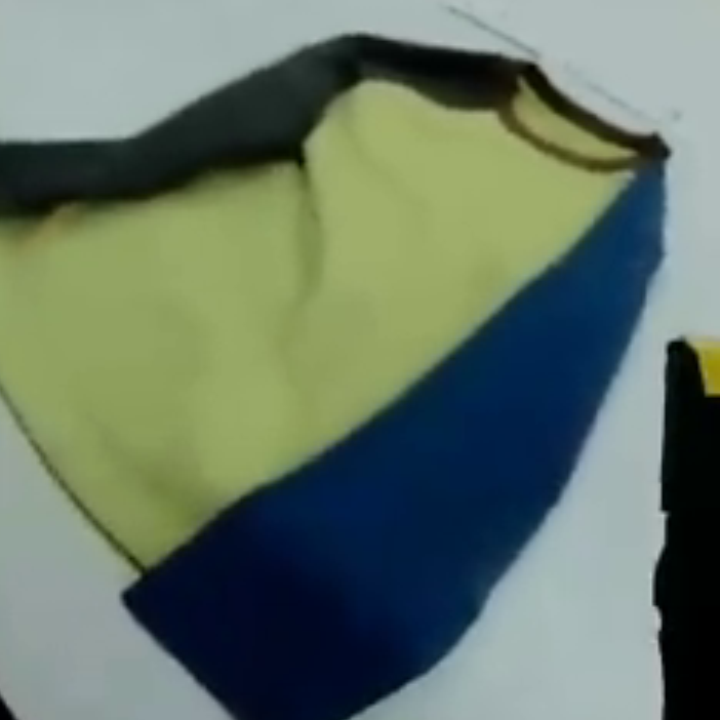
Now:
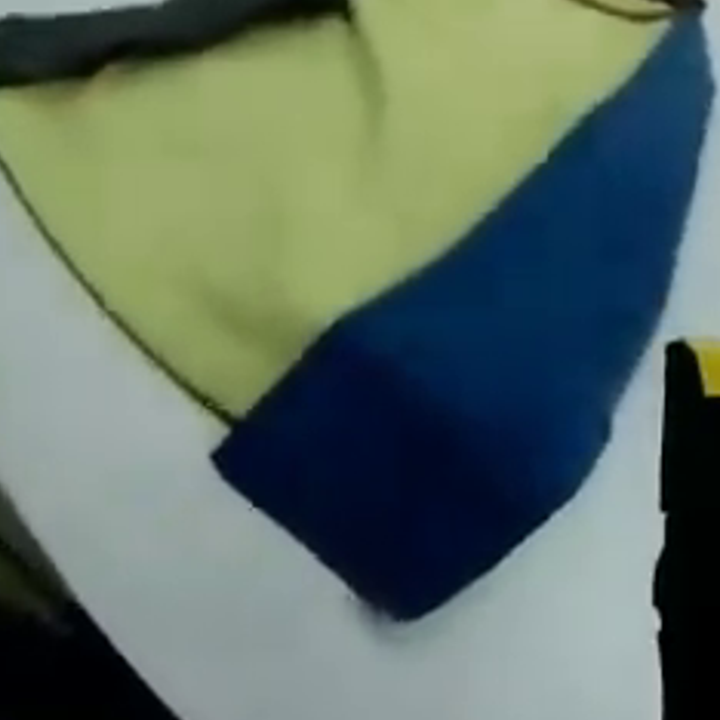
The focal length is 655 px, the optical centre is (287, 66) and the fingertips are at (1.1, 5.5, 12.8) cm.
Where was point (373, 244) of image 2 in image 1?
[292, 417]
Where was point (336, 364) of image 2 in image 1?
[239, 538]
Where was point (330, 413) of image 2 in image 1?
[231, 578]
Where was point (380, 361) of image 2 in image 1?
[279, 540]
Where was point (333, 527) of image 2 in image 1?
[226, 668]
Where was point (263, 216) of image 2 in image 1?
[189, 379]
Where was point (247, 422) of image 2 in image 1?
[155, 572]
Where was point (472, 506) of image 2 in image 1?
[346, 666]
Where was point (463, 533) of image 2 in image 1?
[335, 687]
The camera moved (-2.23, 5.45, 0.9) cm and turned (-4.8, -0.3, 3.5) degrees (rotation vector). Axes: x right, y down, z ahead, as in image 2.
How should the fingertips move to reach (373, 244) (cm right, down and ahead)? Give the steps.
Same point in image 1: (292, 417)
Lens distortion: too large to triangulate
Estimated depth ≈ 24.4 cm
Right of the camera ≈ 3.3 cm
Down from the camera ≈ 6.9 cm
From the fingertips = (right, down, depth) - fingertips = (3.3, 6.9, 24.4) - (1.1, 5.5, 12.8) = (2.2, 1.4, 11.6) cm
Between the fingers? no
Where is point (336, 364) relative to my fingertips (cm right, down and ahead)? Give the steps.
Same point in image 1: (239, 538)
Lens distortion: too large to triangulate
Estimated depth ≈ 18.5 cm
Right of the camera ≈ 1.5 cm
Down from the camera ≈ 9.1 cm
From the fingertips = (right, down, depth) - fingertips = (1.5, 9.1, 18.5) - (1.1, 5.5, 12.8) = (0.4, 3.6, 5.7) cm
Between the fingers? no
